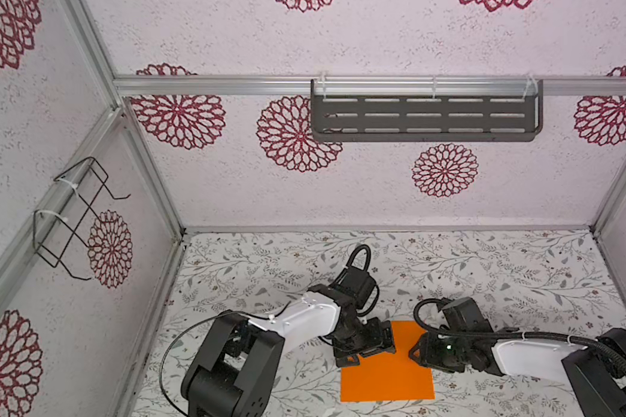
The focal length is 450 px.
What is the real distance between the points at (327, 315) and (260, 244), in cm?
57.9
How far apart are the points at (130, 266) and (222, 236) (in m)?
0.253
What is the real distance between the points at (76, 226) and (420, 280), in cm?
74.3
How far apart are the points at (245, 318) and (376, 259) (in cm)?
64.0
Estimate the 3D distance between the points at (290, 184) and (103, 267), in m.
0.477
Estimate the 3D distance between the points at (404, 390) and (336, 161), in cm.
58.1
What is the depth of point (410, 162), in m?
1.134
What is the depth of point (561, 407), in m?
0.916
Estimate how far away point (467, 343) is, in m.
0.774
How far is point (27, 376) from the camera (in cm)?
73.7
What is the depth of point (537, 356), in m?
0.622
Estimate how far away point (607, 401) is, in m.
0.499
